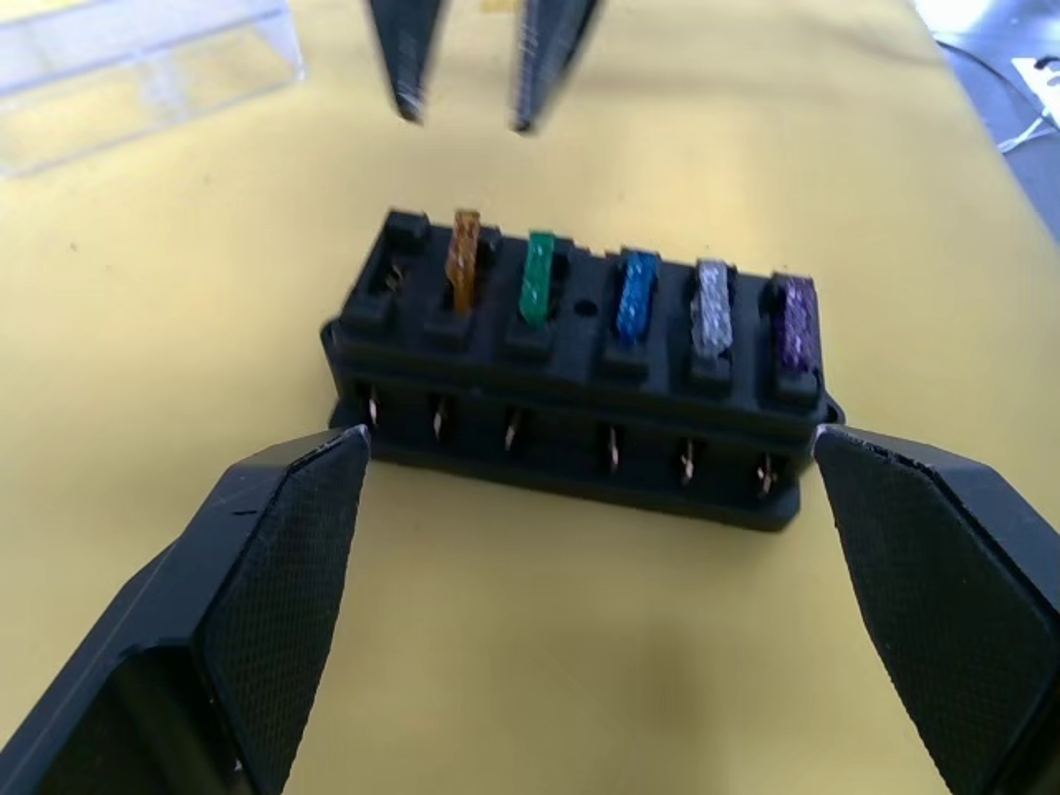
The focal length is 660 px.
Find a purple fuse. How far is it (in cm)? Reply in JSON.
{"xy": [797, 330], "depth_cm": 11.9}
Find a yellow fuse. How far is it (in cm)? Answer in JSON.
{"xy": [466, 227], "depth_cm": 12.9}
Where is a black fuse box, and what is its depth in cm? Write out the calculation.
Pixel: (554, 406)
Edges: (326, 323), (841, 415)
Size in pixels = sqrt((841 - 326)^2 + (415 - 323)^2) = 523 px
Physical size: about 10.3 cm
Distance from the camera = focal length * physical size / size in pixels = 660 * 10.3 / 523 = 13.0 cm
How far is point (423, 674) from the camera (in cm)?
10.8
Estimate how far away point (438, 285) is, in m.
0.129
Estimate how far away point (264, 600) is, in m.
0.067
